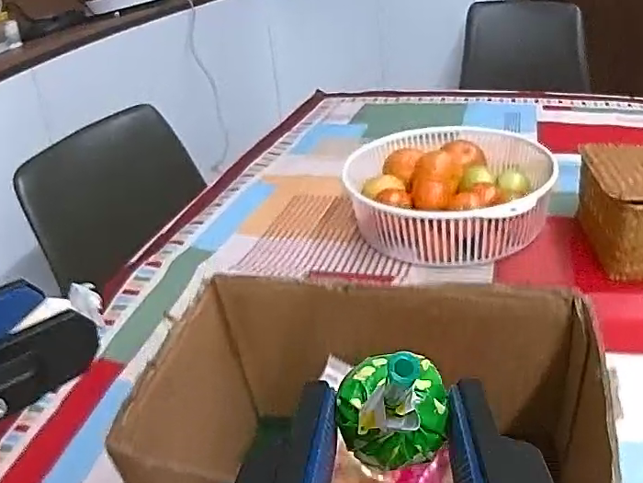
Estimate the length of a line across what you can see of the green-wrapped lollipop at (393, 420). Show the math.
Physical size ≈ 2.3 cm
Edge pixels: (381, 355), (403, 466)
Size in the image = √((403 - 381)² + (466 - 355)²) = 113 px
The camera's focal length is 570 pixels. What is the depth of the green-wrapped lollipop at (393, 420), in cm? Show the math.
Distance from the camera = focal length · physical size / size in the image = 570 · 2.3 / 113 = 11.6 cm
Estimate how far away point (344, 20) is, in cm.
198.1
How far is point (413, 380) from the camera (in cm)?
11.1
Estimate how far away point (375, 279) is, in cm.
60.5
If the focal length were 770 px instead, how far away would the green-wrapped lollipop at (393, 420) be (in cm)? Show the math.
Distance from the camera = focal length · physical size / size in the image = 770 · 2.3 / 113 = 15.7 cm
